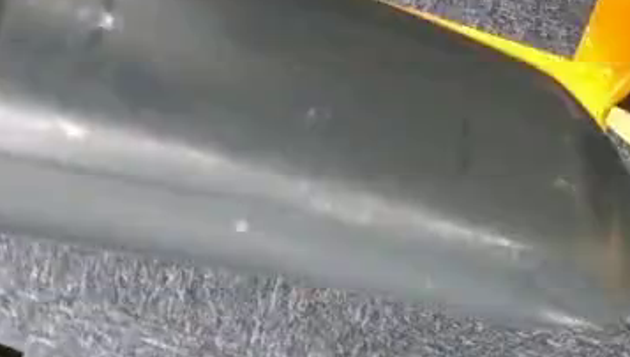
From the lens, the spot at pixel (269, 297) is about 78.3 centimetres away.
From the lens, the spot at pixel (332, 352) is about 77.5 centimetres away.
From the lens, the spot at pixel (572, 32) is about 65.8 centimetres away.
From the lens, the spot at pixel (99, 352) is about 85.8 centimetres away.
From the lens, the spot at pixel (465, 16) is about 68.2 centimetres away.
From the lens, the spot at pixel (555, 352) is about 70.7 centimetres away.
